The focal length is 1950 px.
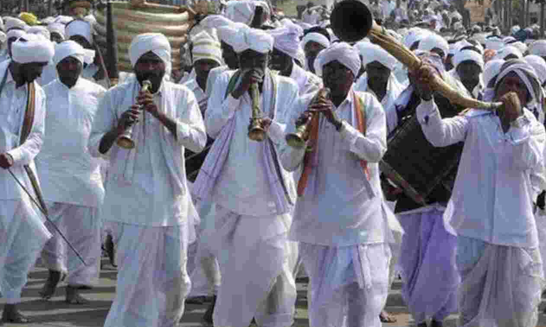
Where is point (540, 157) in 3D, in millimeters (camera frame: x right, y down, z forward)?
(1485, -36, 10828)

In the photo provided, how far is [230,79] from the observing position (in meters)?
12.6

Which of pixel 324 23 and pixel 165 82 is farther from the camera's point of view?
pixel 324 23

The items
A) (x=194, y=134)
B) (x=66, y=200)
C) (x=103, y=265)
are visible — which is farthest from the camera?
(x=103, y=265)

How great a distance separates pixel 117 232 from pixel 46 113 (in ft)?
9.66

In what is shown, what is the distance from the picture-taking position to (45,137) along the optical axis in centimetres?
1458

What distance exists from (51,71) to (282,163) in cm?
631

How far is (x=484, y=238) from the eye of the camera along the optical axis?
1074 centimetres

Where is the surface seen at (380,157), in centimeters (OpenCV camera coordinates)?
(61, -3, 1111)

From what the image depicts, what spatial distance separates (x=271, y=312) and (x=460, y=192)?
85.1 inches

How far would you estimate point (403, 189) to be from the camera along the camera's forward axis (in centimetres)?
1293

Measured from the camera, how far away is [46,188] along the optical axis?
14.5m

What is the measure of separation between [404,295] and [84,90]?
305cm

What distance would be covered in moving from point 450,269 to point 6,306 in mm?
3074

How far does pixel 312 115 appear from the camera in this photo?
10.9 metres

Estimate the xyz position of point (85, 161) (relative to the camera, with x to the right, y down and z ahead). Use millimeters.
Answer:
(-1407, -16, 14626)

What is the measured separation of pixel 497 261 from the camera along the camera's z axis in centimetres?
1075

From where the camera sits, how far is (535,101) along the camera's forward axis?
11.1 m

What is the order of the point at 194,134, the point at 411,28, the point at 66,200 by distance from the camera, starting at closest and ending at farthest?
the point at 194,134
the point at 66,200
the point at 411,28

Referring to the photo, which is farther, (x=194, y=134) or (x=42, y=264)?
(x=42, y=264)

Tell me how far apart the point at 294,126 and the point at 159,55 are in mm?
1308

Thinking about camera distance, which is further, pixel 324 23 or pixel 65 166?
pixel 324 23

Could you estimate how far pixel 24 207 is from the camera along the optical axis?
44.3 ft
